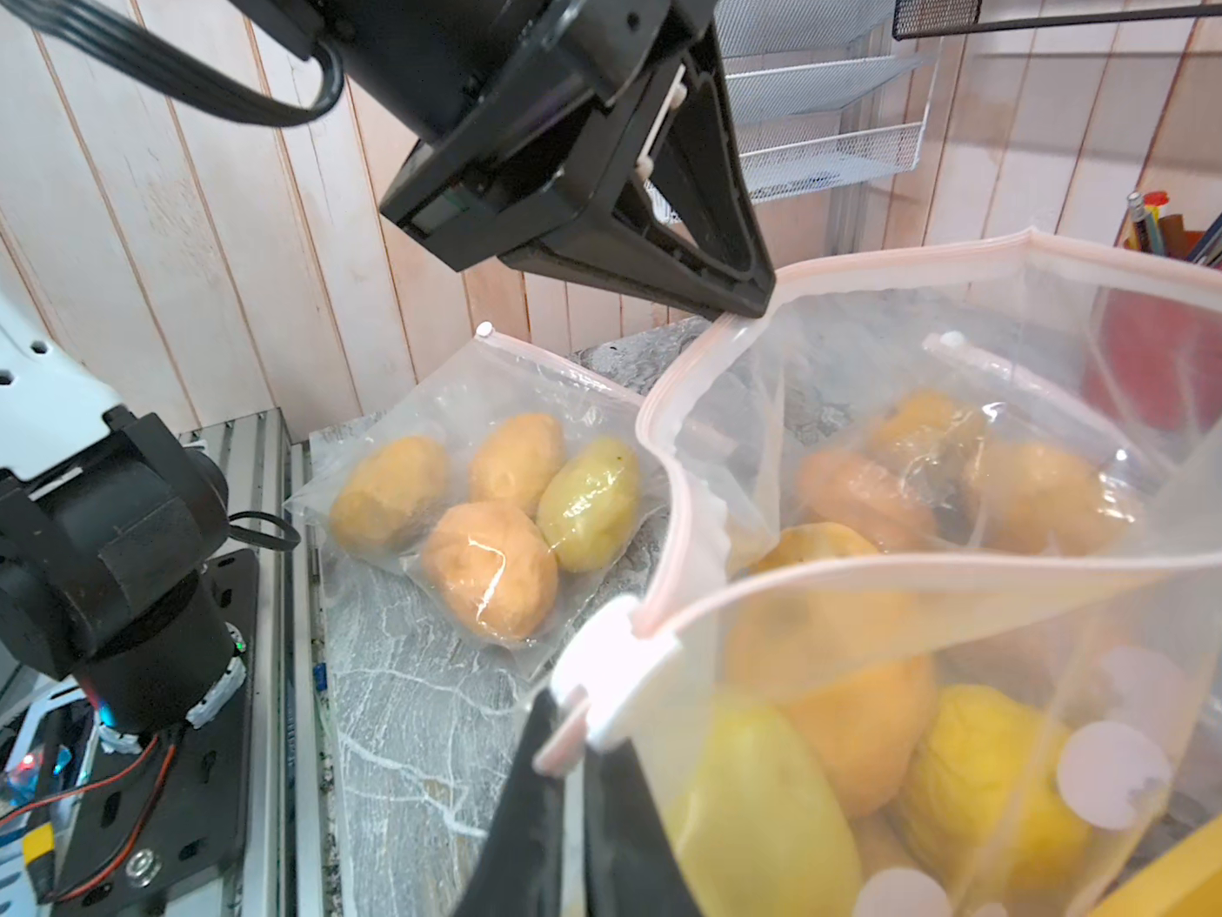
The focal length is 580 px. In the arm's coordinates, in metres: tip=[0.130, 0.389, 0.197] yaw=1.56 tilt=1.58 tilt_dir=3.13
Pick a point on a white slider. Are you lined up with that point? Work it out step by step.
White slider: pixel (613, 665)
Spot straight below the gripper: (582, 721)
Error right in the image: about 0.006 m
Error up in the image: about -0.006 m, ignoring height (the point only appears above the landing spot because of the viewpoint)
Image right, in the arm's axes = (cos(yaw), sin(yaw)) = (cos(1.56), sin(1.56)) = (0.011, 1.000)
Image up, in the arm's axes = (-sin(yaw), cos(yaw)) = (-1.000, 0.011)
Move = error right * image right + error up * image up = 0.006 * (0.011, 1.000) + (-0.006) * (-1.000, 0.011) = (0.006, 0.006) m
Goal = tip + move = (0.130, 0.389) + (0.006, 0.006) = (0.136, 0.395) m
Length of the move = sqrt(0.006^2 + 0.006^2) = 0.008 m
Lined up (within 0.02 m)? 0.008 < 0.02, so yes
